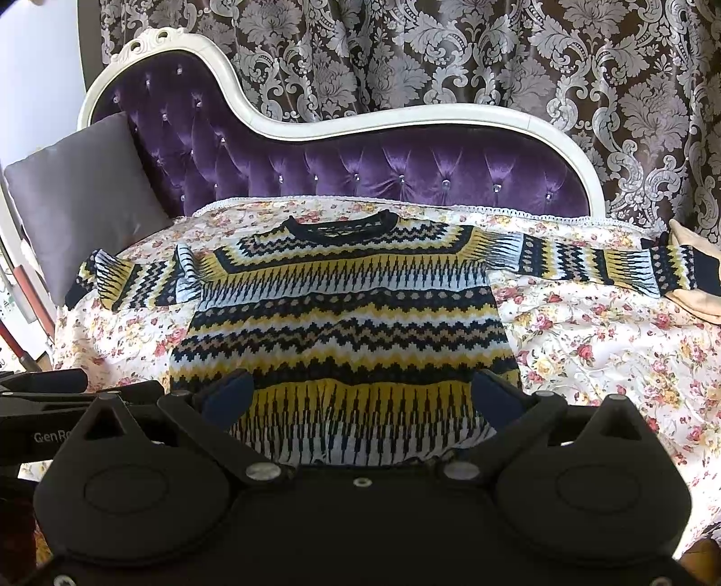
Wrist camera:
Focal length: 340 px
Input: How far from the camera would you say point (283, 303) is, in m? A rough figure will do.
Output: 0.43
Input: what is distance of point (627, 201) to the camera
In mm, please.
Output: 456
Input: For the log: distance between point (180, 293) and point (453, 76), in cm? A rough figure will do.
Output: 58
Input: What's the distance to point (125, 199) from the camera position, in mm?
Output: 596
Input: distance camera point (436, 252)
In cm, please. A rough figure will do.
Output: 47
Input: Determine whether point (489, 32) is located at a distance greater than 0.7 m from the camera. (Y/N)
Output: N
